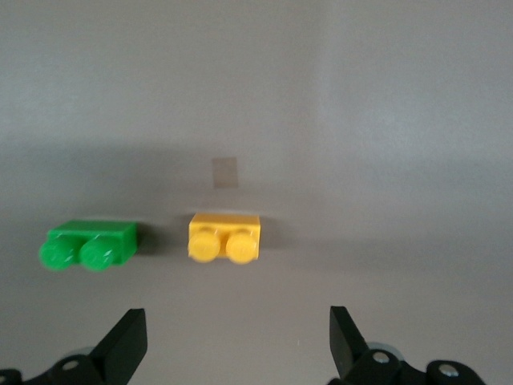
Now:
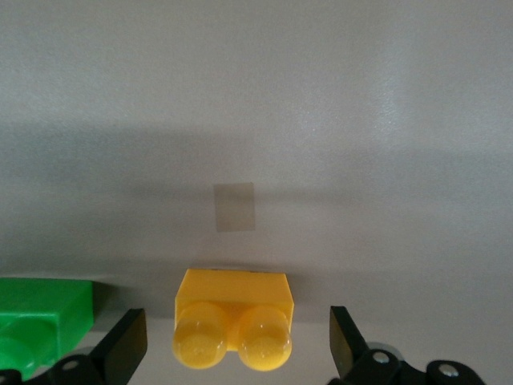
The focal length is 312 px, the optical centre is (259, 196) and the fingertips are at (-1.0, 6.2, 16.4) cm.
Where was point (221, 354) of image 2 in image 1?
[216, 252]
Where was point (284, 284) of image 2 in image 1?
[256, 219]
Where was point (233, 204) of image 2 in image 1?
[224, 171]
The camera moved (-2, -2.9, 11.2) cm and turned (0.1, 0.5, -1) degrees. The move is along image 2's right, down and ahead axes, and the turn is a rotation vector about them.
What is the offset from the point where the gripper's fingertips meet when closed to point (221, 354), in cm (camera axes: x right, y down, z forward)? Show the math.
Match in image 1: (216, 252)
Lens distortion: small
Corrected for the turn = (216, 252) rotated by (-0.1, -0.5, 1) degrees = (212, 252)
Shift in y = 252 - 354 = -102 px
Pixels from centre = 252 - 196 = 56 px
Depth = (focal length · move down - pixels from centre · move ahead) / shift = (312 · (-2.9) - 56 · 11.2) / (-102) = (-904.8 - 627.2) / (-102) = -1532 / (-102) = 15.0 cm
Right of the camera = (x - centre x) · depth / focal length = (221 - 259) · 15.0 / 312 = -1.8 cm
Down from the camera = (y - centre y) · depth / focal length = (354 - 196) · 15.0 / 312 = 7.6 cm
From the fingertips = (right, down, depth) - fingertips = (-1.8, 7.6, 15.0) - (-1.0, 6.2, 16.4) = (-0.8, 1.4, -1.4) cm
Between the fingers? maybe
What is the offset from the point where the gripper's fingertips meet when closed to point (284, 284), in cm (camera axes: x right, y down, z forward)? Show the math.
Match in image 1: (256, 219)
Lens distortion: small
Corrected for the turn = (256, 219) rotated by (-0.1, -0.5, 1) degrees = (253, 219)
Shift in y = 219 - 284 = -65 px
Pixels from centre = 219 - 196 = 23 px
Depth = (focal length · move down - pixels from centre · move ahead) / shift = (312 · (-2.9) - 23 · 11.2) / (-65) = (-904.8 - 257.6) / (-65) = -1162.4 / (-65) = 17.9 cm
Right of the camera = (x - centre x) · depth / focal length = (284 - 259) · 17.9 / 312 = 1.4 cm
Down from the camera = (y - centre y) · depth / focal length = (284 - 196) · 17.9 / 312 = 5.0 cm
From the fingertips = (right, down, depth) - fingertips = (1.4, 5.0, 17.9) - (-1.0, 6.2, 16.4) = (2.4, -1.2, 1.5) cm
Between the fingers? maybe
